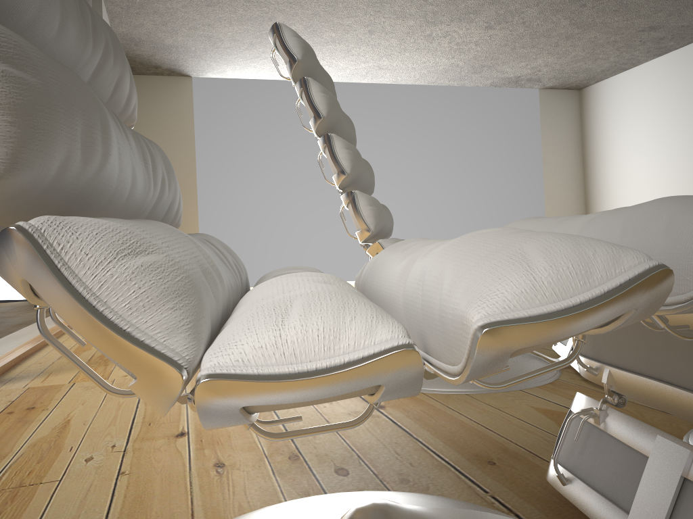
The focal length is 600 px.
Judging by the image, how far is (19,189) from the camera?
0.34 m

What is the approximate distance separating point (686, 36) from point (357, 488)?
6.90 metres

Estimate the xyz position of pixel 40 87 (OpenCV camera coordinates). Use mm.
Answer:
(-179, -90, 351)

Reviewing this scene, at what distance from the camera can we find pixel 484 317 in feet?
1.10

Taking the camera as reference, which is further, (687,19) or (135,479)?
(687,19)

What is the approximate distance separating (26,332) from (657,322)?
102 inches

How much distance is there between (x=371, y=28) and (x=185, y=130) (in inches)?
98.0

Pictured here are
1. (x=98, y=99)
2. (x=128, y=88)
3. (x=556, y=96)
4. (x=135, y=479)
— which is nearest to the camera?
(x=98, y=99)

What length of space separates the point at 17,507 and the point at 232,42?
549cm

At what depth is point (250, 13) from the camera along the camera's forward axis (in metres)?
5.16

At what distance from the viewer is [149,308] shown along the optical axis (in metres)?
0.32

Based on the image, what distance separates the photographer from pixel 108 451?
116 centimetres

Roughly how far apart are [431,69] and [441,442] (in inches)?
252

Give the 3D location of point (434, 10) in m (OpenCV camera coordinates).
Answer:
(0.78, -2.03, 5.28)

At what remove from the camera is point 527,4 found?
5239 millimetres

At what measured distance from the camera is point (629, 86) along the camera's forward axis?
743cm

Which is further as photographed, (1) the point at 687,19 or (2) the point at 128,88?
(1) the point at 687,19

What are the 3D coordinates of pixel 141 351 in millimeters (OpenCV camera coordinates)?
(-105, 57, 308)

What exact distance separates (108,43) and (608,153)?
8098 millimetres

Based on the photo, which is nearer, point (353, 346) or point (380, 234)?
point (353, 346)

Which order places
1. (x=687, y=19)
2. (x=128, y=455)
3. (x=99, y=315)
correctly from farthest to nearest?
(x=687, y=19), (x=128, y=455), (x=99, y=315)

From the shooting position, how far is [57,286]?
305 mm

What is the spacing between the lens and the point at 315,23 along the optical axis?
5441 mm
